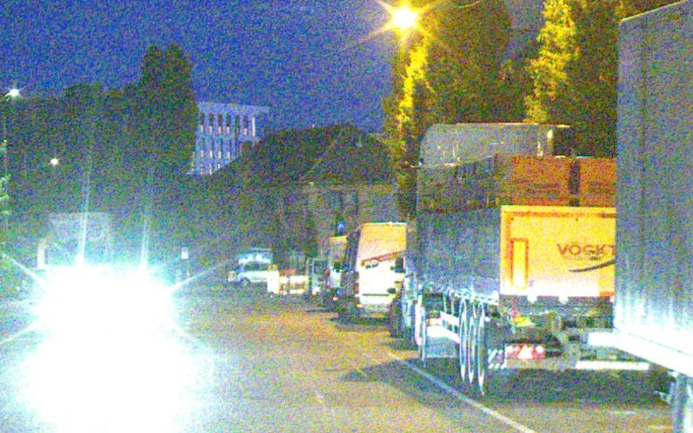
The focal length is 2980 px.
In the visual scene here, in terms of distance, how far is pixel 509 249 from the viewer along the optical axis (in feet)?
115

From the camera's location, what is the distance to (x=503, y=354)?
36413 mm

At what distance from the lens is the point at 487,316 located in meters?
38.3

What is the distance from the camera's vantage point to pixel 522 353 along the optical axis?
115ft
